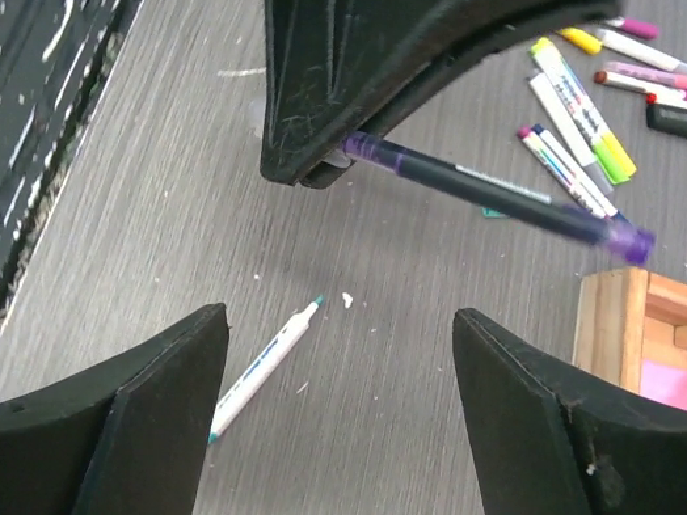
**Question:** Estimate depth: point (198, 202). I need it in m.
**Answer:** Approximately 0.333 metres.

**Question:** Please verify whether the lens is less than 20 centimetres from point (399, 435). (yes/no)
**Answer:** no

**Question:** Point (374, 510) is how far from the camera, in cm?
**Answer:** About 32.9 centimetres.

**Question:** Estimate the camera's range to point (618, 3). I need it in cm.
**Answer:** Around 14.6 centimetres.

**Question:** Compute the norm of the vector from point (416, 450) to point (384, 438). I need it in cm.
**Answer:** 2.4 centimetres

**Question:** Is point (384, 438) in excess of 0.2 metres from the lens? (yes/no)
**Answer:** yes

